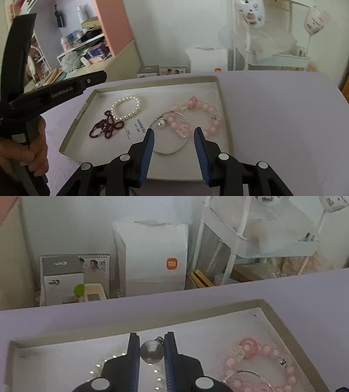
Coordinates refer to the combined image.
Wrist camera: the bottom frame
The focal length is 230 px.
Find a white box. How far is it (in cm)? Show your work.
Pixel: (153, 261)
Endpoints: (116, 259), (187, 253)
Size in pixels = sqrt((187 - 116)^2 + (259 - 253)^2) = 71 px
True size: about 24.2 cm
Depth = focal length * true size / size in pixels = 230 * 24.2 / 71 = 78.4 cm
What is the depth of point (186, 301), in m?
0.297
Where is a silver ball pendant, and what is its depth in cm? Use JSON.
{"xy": [152, 352], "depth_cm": 12.4}
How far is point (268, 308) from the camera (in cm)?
26.4
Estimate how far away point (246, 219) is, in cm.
52.5
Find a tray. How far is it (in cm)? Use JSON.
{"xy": [10, 369], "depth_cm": 17.4}
